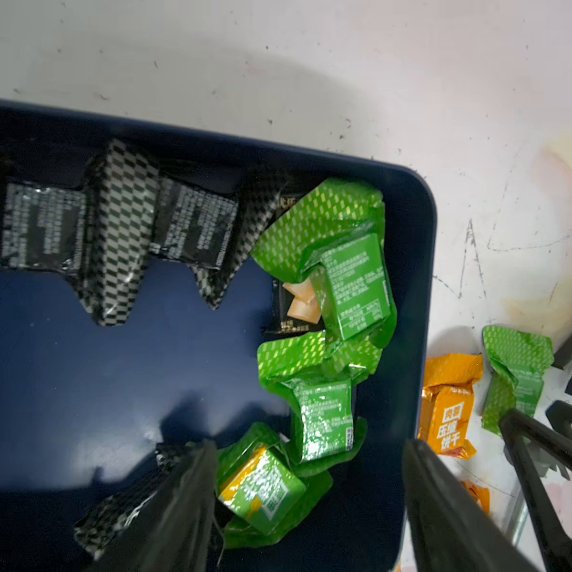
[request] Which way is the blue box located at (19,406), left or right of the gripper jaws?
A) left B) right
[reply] A
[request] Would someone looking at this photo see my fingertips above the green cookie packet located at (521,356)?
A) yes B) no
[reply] B
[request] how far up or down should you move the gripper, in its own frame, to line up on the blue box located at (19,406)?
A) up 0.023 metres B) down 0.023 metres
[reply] B
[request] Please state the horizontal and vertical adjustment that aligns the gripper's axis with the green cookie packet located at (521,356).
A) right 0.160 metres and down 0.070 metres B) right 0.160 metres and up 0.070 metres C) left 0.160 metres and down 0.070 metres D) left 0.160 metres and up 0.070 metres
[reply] A
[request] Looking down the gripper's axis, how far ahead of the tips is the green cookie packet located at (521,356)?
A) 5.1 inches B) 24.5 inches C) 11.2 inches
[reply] A
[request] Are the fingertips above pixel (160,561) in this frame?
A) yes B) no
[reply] A
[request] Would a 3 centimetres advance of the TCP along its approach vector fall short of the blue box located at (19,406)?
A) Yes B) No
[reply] A
